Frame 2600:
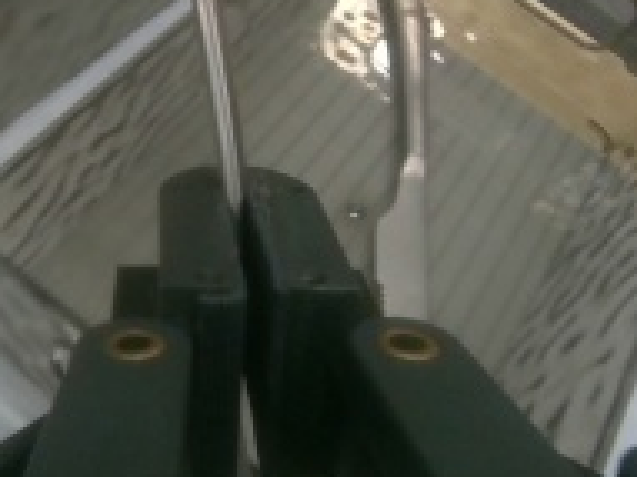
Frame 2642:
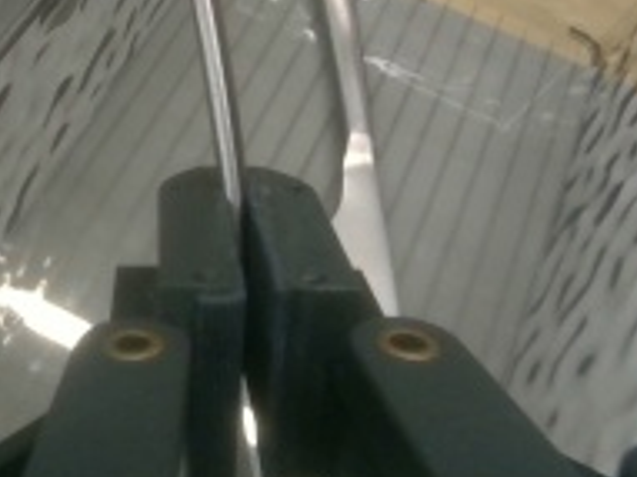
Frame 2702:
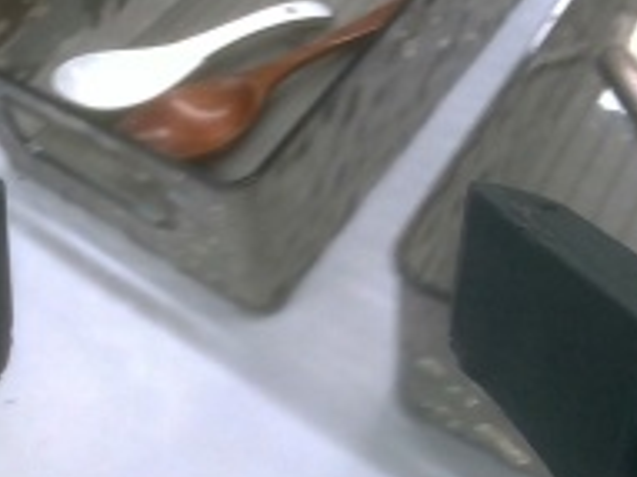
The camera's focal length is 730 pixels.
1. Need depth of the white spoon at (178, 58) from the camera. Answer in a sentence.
From the viewpoint of this photo, the white spoon at (178, 58) is 323mm away.
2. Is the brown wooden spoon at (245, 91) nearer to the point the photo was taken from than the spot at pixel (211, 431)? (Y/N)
N
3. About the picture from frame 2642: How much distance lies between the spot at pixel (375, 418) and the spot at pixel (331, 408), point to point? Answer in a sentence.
The distance separating the spot at pixel (375, 418) and the spot at pixel (331, 408) is roughly 13mm.
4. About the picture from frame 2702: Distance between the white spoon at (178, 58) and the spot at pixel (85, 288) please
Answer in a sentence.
A string stretched from the white spoon at (178, 58) to the spot at pixel (85, 288) would measure 117mm.
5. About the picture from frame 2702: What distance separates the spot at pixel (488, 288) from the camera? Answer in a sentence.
The range from the camera to the spot at pixel (488, 288) is 99mm.
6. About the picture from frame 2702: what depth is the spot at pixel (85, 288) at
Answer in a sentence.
From the lens, the spot at pixel (85, 288) is about 273mm away.
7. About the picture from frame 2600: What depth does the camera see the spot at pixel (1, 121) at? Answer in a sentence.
The estimated depth of the spot at pixel (1, 121) from the camera is 241mm.
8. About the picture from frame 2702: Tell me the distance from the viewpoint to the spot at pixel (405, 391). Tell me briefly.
The scene depth at the spot at pixel (405, 391) is 237mm.
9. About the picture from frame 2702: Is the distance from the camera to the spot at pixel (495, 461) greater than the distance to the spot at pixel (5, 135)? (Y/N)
N
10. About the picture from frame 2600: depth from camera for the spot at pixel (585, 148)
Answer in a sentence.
The estimated depth of the spot at pixel (585, 148) from the camera is 356mm.
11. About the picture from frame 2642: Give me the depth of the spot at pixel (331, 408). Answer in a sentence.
The spot at pixel (331, 408) lies at roughly 81mm from the camera.
